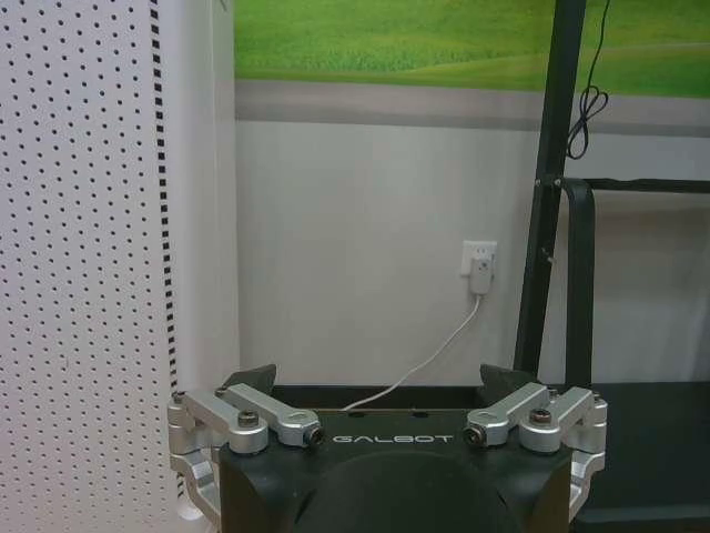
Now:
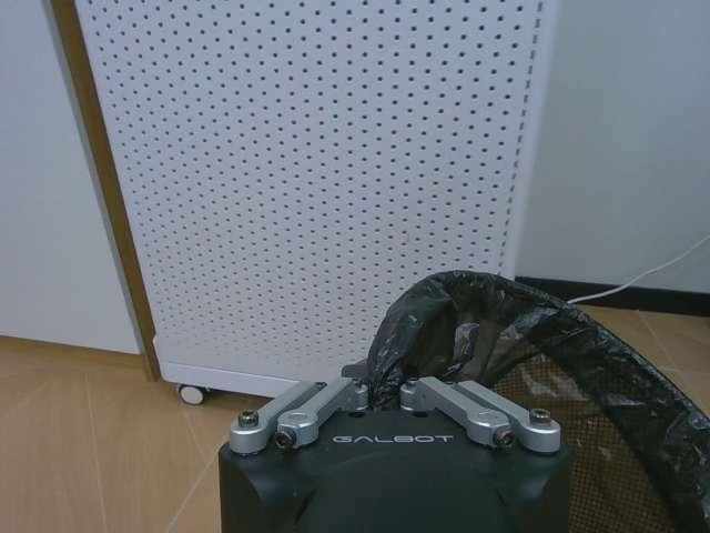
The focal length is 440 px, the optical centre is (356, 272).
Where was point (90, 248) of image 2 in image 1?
out of view
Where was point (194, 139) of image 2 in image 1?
out of view
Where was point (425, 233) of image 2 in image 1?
[87, 360]
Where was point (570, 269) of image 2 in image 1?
[346, 374]
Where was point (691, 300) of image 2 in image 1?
[454, 394]
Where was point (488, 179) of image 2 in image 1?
[143, 301]
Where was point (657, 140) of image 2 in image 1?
[397, 253]
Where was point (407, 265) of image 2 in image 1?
[73, 397]
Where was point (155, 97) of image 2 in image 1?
out of view
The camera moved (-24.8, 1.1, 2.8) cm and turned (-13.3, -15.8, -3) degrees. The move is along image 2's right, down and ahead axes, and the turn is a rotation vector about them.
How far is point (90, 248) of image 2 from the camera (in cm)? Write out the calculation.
Match in image 1: out of view, so can't triangulate
Estimated depth ≈ 71.0 cm
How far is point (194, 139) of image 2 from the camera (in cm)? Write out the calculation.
Match in image 1: out of view, so can't triangulate
Estimated depth ≈ 55.9 cm
